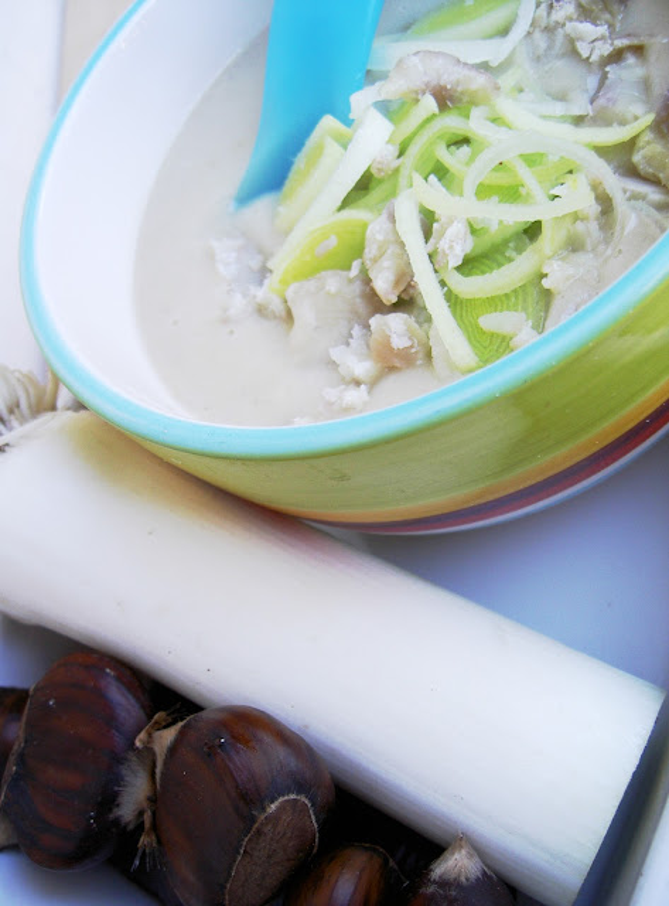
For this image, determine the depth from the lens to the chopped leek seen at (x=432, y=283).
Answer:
That's 28.2 centimeters.
